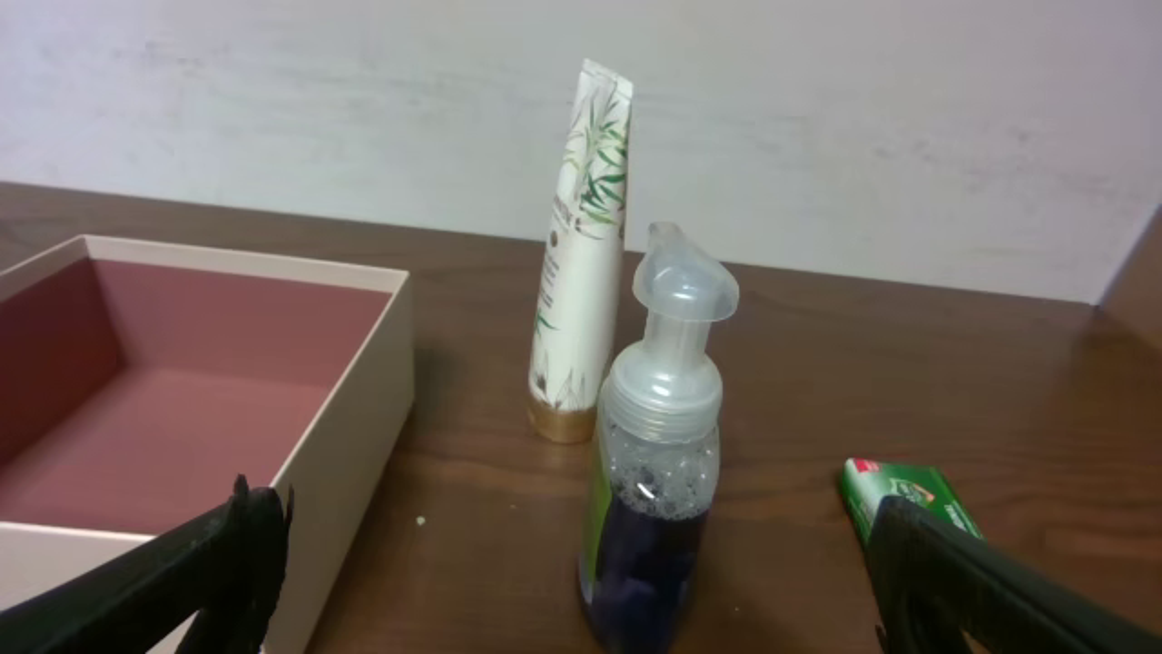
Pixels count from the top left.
Query: With x increasing rightward in the image, would sorting the list [the white Pantene tube at (587, 226), the green soap pack at (874, 480)] by ascending x leave it unchanged?
Result: yes
Query: Were this image turned on its side counterclockwise, would the white Pantene tube at (587, 226) be shown above or below the green soap pack at (874, 480)?
Result: below
